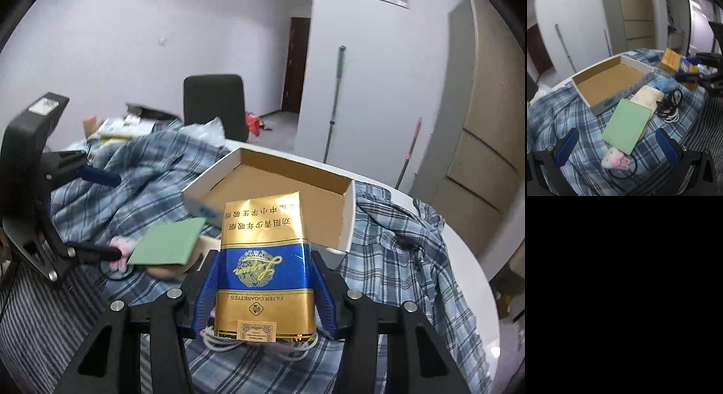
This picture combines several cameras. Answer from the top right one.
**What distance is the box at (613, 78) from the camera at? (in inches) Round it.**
13

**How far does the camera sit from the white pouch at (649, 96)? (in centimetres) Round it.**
24

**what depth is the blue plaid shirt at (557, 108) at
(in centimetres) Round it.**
25

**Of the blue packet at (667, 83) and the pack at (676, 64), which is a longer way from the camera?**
blue packet

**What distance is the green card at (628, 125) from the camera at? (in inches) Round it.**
7

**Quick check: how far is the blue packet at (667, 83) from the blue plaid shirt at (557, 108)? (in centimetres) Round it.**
34

